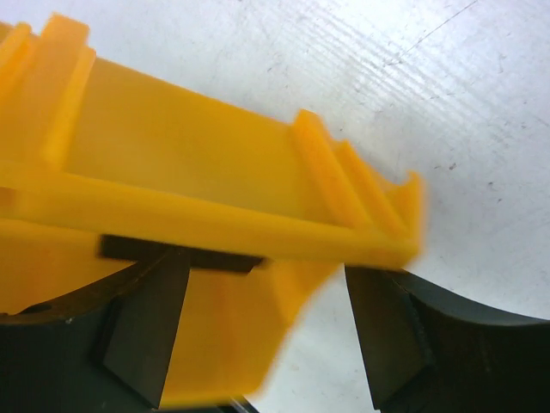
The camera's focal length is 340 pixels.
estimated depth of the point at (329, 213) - 0.12 m
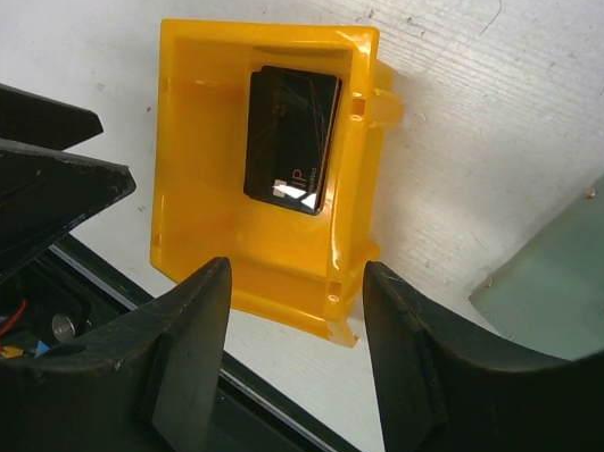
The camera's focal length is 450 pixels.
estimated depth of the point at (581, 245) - 0.23 m
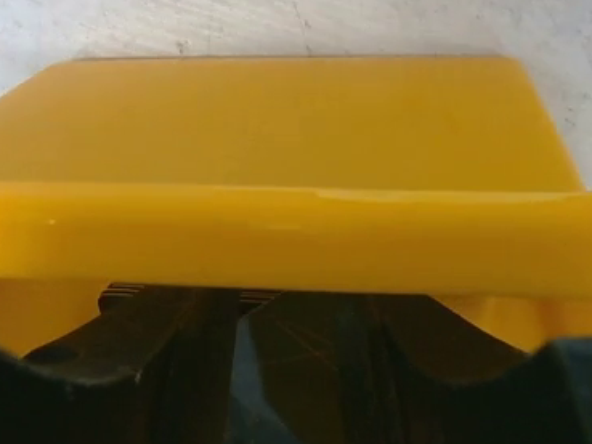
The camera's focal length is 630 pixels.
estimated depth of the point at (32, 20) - 0.14 m
